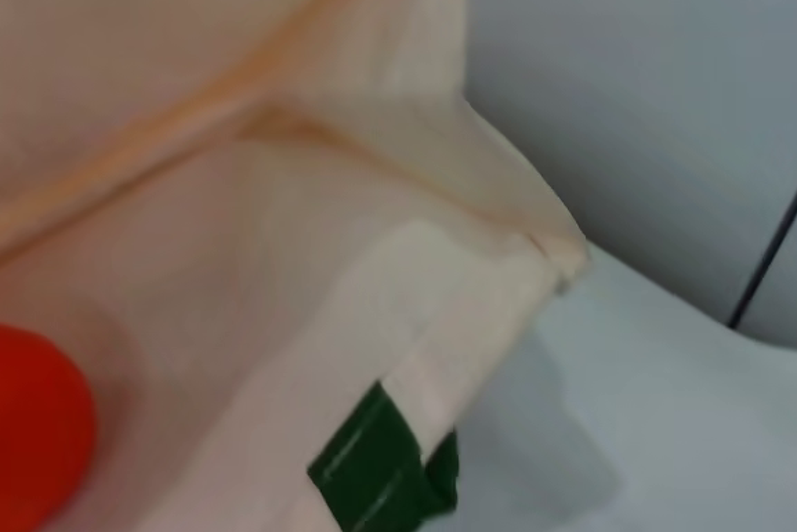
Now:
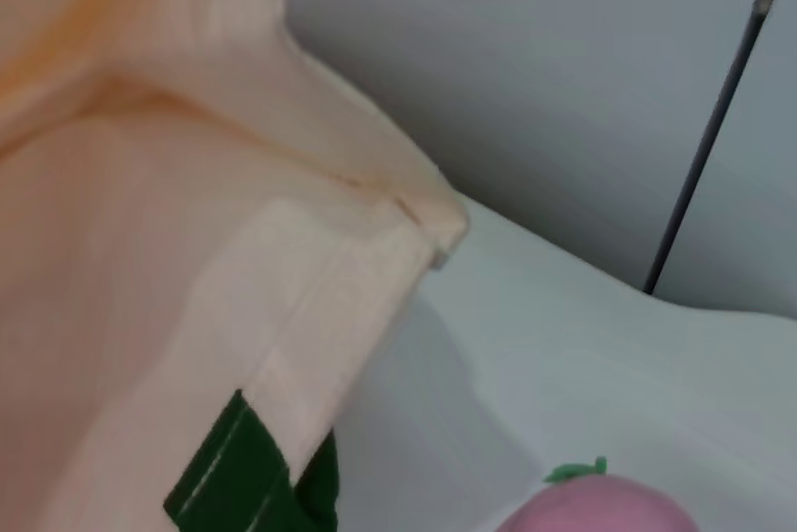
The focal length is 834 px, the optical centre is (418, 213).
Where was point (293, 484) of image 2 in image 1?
[423, 462]
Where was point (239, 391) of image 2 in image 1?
[379, 381]
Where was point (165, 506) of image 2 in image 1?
[307, 469]
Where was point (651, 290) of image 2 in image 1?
[735, 326]
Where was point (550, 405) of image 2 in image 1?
[634, 422]
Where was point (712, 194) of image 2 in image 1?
out of view
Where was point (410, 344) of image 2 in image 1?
[512, 356]
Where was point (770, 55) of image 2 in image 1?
out of view
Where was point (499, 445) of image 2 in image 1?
[587, 453]
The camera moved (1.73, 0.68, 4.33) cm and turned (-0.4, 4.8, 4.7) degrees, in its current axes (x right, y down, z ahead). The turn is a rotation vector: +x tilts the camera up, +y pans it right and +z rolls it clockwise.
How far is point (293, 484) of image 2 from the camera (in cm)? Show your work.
In image 1: (423, 462)
Lens distortion: small
Corrected for the turn = (423, 462) rotated by (0.4, -4.8, -4.7) degrees = (373, 458)
Parallax in x = 373 - 293 = 80 px
Pixels from centre = 373 - 418 = -45 px
Depth = (focal length × move right - pixels from centre × move ahead) / parallax = (834 × 1.73 - (-45) × 4.33) / 80 = (1442.82 - (-194.85)) / 80 = 1637.67 / 80 = 20.5 cm
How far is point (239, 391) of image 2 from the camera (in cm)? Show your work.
In image 1: (379, 381)
Lens distortion: small
Corrected for the turn = (379, 381) rotated by (0.4, -4.8, -4.7) degrees = (323, 382)
Parallax in x = 323 - 239 = 84 px
Pixels from centre = 323 - 418 = -95 px
Depth = (focal length × move right - pixels from centre × move ahead) / parallax = (834 × 1.73 - (-95) × 4.33) / 84 = (1442.82 - (-411.35)) / 84 = 1854.17 / 84 = 22.1 cm
